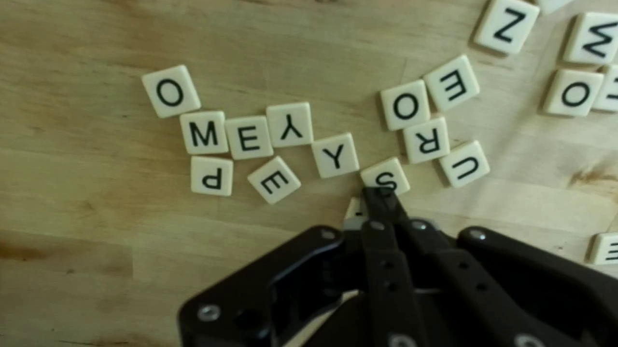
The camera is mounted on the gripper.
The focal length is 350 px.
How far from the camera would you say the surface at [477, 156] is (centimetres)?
16.3 cm
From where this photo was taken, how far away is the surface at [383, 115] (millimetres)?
158 mm
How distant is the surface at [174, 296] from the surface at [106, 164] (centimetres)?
8.4 cm
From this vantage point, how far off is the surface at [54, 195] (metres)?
0.172 m
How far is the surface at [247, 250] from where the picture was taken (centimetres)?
18.8 cm
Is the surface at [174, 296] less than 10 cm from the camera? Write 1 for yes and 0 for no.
0
